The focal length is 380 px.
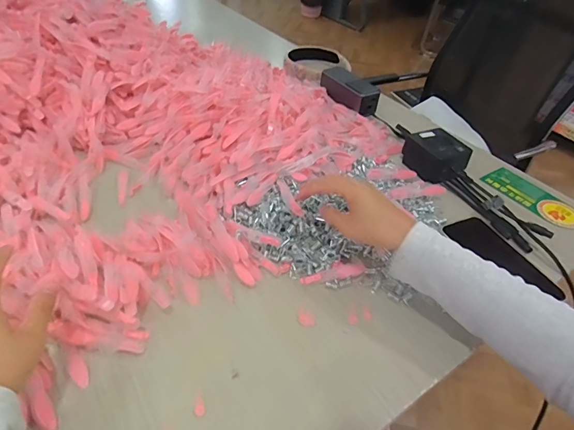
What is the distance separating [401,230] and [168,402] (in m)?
0.258

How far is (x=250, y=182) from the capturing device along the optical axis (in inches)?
20.02

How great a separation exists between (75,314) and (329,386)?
0.247m

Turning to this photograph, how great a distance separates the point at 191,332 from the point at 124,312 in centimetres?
6.5

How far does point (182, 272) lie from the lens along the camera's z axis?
1.372 feet

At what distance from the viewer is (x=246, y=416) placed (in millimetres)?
324

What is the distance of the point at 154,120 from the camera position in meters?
0.590

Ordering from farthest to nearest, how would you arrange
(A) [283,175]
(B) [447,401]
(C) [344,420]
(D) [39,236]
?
(B) [447,401], (A) [283,175], (D) [39,236], (C) [344,420]

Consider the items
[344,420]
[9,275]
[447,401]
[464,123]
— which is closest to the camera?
[344,420]

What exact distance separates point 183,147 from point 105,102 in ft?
0.497

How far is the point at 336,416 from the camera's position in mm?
328

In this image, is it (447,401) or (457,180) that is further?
(447,401)

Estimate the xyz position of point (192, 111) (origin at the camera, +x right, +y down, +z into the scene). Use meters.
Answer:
(-0.148, -0.162, 0.602)

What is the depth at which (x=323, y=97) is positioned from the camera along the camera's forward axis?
74.9 cm

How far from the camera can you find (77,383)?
12.96 inches

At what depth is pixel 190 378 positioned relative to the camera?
34.1 centimetres

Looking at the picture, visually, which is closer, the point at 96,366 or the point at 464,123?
the point at 96,366

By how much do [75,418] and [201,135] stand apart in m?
0.402

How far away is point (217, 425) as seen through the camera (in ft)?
1.039

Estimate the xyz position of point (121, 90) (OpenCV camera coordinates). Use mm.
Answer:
(-266, -200, 615)

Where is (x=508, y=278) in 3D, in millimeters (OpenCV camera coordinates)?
(199, 57, 345)

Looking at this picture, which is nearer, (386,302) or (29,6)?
(386,302)

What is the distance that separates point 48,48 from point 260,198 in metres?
0.418
